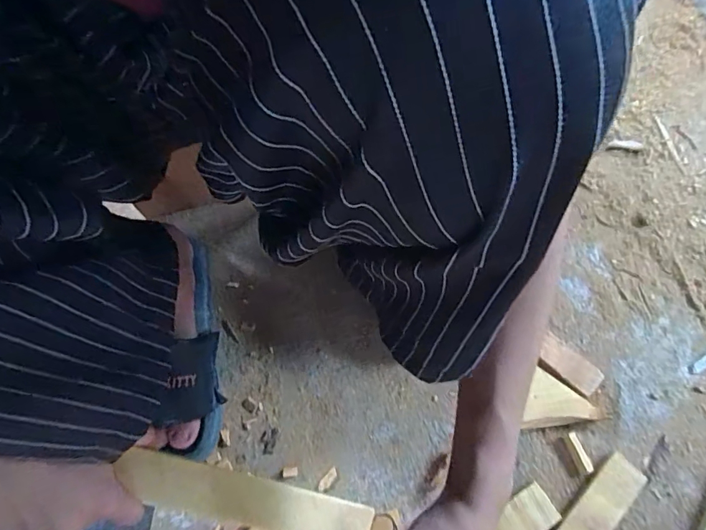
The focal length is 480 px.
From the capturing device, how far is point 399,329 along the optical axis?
297mm

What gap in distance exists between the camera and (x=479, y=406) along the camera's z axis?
301 mm

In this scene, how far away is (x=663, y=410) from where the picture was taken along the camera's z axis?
1.624 ft

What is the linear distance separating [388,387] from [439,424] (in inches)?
2.65

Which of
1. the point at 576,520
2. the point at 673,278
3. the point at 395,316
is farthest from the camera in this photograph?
the point at 673,278

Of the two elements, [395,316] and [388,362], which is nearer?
[395,316]

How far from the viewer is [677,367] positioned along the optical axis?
50.8 cm

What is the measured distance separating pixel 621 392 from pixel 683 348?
9.2 centimetres

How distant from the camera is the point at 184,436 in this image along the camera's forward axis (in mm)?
460

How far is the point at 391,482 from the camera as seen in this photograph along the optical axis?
476 mm

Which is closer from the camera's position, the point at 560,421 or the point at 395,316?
the point at 395,316

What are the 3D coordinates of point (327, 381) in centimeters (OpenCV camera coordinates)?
(-2.8, 13.1, 52.1)

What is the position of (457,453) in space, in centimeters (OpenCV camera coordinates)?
(7.1, 12.7, 30.7)

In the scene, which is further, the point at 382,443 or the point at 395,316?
the point at 382,443

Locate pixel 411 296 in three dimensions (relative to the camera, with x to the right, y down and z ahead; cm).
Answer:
(3.4, 1.8, 26.7)

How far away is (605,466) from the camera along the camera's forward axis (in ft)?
1.532

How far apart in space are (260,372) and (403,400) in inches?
6.30

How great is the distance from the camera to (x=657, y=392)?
1.644 ft

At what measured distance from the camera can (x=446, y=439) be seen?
19.27 inches

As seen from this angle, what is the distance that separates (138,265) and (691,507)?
563 millimetres

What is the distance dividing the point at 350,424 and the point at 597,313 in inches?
12.28

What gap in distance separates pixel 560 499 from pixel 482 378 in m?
0.261

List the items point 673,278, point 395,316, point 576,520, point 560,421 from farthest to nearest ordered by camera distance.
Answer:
point 673,278, point 560,421, point 576,520, point 395,316
